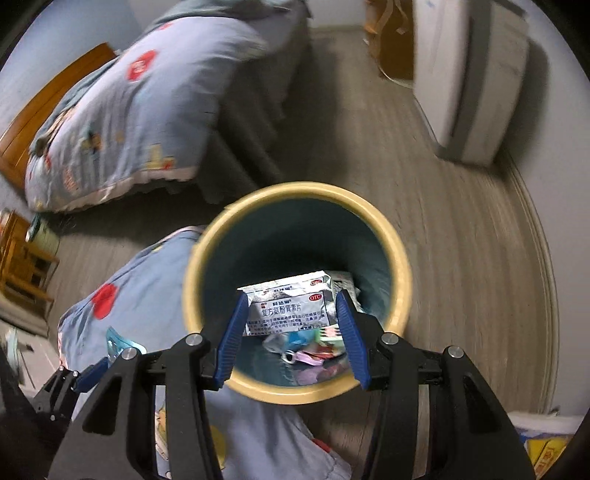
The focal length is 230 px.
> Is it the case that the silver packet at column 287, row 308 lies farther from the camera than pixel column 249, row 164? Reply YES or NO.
NO
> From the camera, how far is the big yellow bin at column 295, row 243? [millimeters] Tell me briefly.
It's about 374 millimeters away.
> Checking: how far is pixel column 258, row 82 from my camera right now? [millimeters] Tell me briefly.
That's 464 millimeters.
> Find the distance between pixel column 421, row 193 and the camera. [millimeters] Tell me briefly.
Looks like 546 millimeters.
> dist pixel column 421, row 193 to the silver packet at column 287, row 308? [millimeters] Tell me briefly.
~585 millimeters
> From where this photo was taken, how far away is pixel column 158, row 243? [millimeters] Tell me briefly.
Roughly 341 millimeters.
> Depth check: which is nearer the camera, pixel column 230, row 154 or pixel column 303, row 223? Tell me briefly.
That's pixel column 303, row 223.
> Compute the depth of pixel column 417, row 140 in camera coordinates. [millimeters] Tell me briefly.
About 641 millimeters from the camera.
